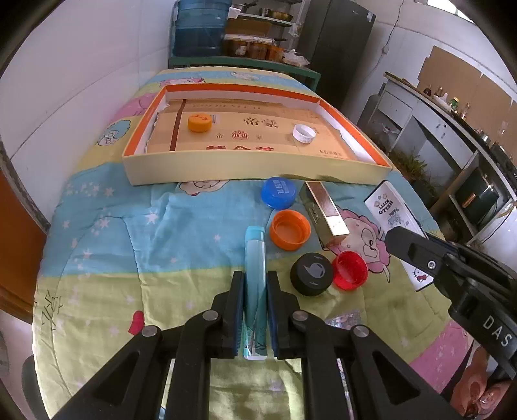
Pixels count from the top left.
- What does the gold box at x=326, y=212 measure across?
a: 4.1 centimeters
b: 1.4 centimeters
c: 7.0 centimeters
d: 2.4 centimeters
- d
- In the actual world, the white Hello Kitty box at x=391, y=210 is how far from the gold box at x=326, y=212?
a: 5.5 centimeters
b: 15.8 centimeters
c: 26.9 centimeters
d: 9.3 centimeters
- a
